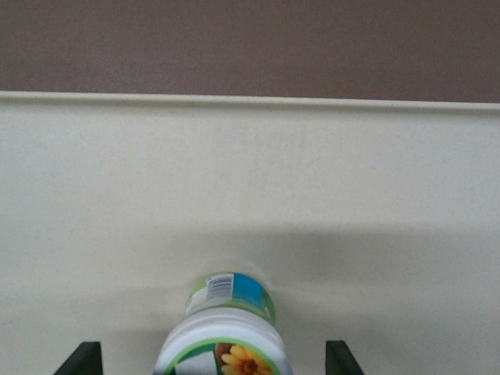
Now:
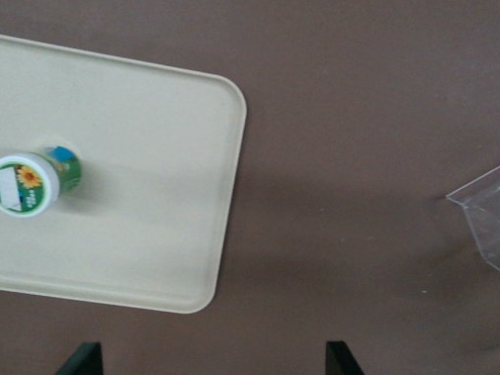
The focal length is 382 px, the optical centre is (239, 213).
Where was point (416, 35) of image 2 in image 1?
out of view
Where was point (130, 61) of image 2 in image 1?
[355, 106]
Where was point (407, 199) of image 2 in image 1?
out of view
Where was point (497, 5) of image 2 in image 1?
out of view
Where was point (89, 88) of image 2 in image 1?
[282, 163]
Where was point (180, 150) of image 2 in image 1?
[448, 250]
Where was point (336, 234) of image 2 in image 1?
out of view
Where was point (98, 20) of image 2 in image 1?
[292, 46]
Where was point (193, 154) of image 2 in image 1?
[472, 254]
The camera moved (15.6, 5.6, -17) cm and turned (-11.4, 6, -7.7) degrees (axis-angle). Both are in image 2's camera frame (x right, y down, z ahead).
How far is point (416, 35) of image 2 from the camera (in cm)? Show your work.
Match in image 1: out of view, so can't triangulate
Depth by eye ≈ 38.0 cm
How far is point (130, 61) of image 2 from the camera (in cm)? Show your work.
Match in image 1: (355, 106)
Lens distortion: small
Corrected for the turn = (355, 106) rotated by (11.4, -6, 7.7) degrees = (338, 38)
Disparity in x = 338 - 130 = 208 px
Pixels from centre = 338 - 239 = 99 px
Depth = (focal length × move right - pixels from centre × move ahead) / disparity = (382 × 15.6 - 99 × (-17)) / 208 = (5959.2 - (-1683)) / 208 = 7642.2 / 208 = 36.7 cm
